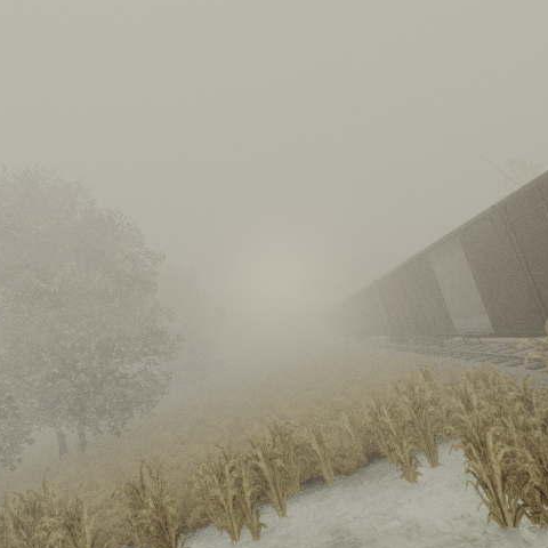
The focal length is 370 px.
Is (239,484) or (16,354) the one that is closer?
(239,484)

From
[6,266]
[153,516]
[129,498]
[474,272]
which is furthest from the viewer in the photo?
[6,266]

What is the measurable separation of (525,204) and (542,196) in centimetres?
61

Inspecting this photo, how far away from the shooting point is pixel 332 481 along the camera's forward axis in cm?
858

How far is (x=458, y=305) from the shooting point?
21582mm

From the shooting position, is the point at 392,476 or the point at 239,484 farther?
the point at 392,476

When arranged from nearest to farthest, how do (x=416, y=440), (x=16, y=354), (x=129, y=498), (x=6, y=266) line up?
(x=129, y=498), (x=416, y=440), (x=6, y=266), (x=16, y=354)

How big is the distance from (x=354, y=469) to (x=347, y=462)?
0.22 meters

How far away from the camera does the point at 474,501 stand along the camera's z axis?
22.6 feet

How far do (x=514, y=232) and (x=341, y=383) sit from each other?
42.9ft

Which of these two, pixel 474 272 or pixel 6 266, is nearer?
pixel 474 272

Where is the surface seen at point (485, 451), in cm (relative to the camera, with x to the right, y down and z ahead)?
(324, 277, 579)

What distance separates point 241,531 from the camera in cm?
755

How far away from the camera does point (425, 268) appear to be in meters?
16.0

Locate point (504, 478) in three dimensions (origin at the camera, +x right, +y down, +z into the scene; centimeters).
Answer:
(345, 313, 566)

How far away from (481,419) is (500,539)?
2.24m

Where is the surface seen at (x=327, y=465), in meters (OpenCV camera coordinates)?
(1.24, 4.64, 8.64)

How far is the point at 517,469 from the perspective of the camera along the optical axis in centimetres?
522

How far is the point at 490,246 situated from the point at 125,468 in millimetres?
14730

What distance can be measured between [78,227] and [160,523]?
59.8 ft

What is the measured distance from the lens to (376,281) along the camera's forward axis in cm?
2421

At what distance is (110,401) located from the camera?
19687mm

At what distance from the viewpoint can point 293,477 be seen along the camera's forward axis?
8687 millimetres
